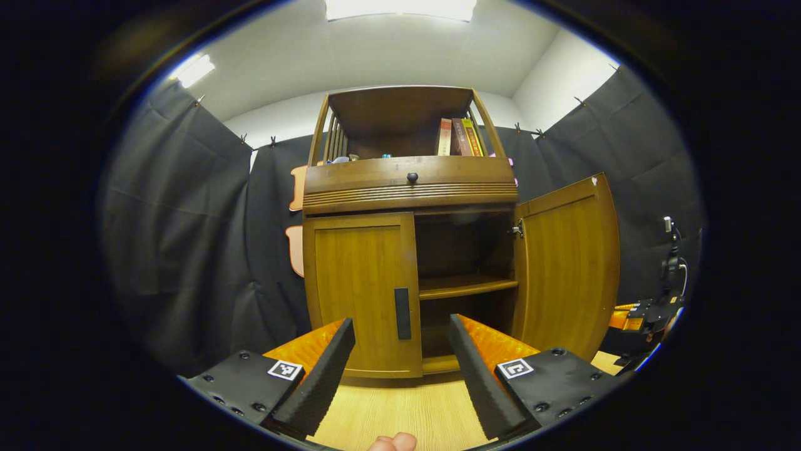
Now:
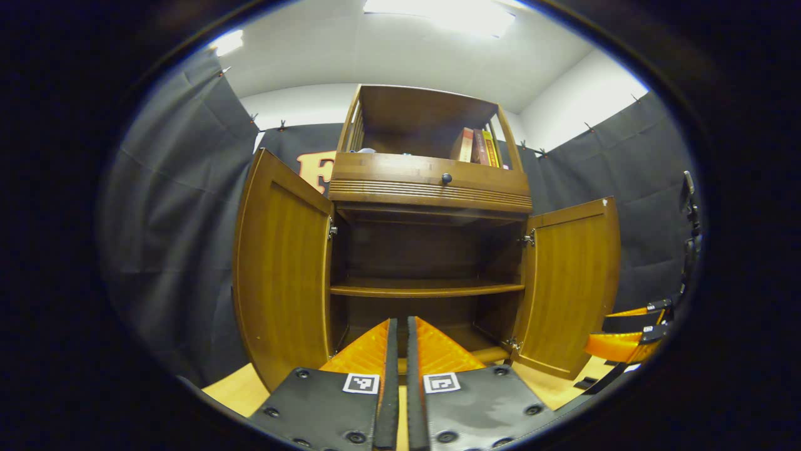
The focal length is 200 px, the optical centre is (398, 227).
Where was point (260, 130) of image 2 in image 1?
[253, 149]
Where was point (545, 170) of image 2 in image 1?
[545, 151]
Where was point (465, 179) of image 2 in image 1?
[437, 174]
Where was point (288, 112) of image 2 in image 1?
[279, 127]
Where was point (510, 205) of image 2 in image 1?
[492, 196]
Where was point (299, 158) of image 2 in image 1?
[292, 171]
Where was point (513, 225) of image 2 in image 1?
[502, 216]
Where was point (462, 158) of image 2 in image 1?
[440, 151]
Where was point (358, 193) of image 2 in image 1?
[328, 205]
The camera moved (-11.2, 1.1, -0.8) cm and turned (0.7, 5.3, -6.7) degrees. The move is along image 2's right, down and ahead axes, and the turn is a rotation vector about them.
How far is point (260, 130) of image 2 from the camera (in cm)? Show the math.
In image 1: (253, 149)
Lens distortion: too large to triangulate
Estimated depth ≈ 98.6 cm
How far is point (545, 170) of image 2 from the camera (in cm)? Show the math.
In image 1: (545, 151)
Lens distortion: too large to triangulate
Estimated depth ≈ 115.9 cm
